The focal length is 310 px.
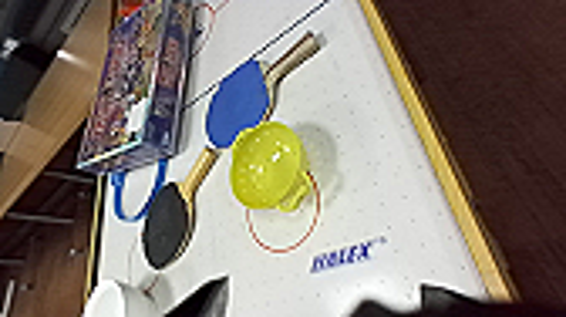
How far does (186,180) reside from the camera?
0.556 metres

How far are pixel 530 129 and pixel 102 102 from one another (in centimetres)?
117.5

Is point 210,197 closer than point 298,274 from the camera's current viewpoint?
No

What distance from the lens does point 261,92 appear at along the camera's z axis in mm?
503

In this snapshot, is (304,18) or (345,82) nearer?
(345,82)

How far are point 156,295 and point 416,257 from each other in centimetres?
46.4

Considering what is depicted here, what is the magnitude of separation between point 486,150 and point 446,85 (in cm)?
27.2

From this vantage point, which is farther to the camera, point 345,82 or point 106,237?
point 106,237

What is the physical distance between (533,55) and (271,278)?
1.059 meters

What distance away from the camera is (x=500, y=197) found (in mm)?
883

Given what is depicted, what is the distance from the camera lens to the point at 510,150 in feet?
2.955

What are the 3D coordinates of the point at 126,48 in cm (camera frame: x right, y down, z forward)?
(-39.4, -27.7, 76.9)

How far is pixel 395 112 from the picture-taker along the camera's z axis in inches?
14.06

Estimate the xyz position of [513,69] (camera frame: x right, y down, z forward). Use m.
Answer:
(0.727, -0.281, 0.956)

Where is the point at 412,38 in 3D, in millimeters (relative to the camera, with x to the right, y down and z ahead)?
(519, -476, 1212)

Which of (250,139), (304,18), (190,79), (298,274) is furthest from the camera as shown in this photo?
(190,79)

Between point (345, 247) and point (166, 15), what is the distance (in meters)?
0.623

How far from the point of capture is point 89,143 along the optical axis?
0.723m

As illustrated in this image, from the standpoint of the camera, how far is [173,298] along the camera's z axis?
514 mm

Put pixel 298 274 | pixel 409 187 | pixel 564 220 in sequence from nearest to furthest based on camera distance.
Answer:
pixel 409 187
pixel 298 274
pixel 564 220

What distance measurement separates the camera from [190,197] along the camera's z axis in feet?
1.814

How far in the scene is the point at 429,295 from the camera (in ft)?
0.332

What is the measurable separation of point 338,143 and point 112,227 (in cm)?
61.2
